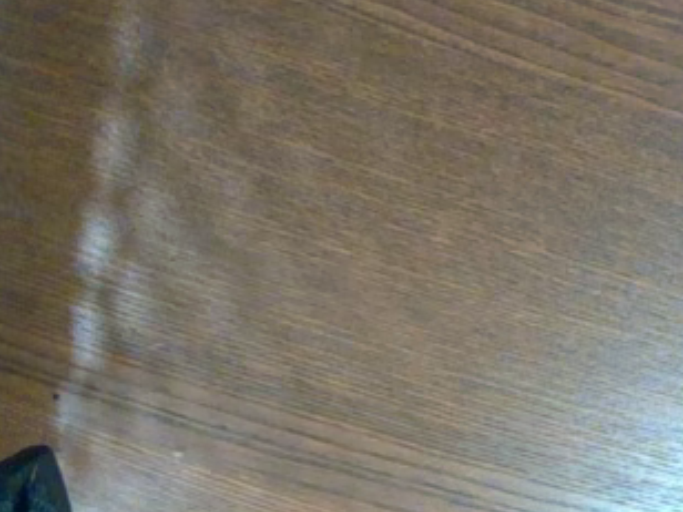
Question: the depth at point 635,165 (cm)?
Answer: Point 635,165 sits about 21.4 cm away.

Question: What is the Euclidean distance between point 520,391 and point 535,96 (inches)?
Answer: About 4.0 in apart.

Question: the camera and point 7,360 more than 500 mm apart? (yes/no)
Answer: no

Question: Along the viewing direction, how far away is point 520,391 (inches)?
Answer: Somewhere near 9.7 in.

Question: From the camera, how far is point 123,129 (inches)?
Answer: The depth is 10.0 in.

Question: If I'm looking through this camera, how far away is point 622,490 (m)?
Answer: 0.249 m.

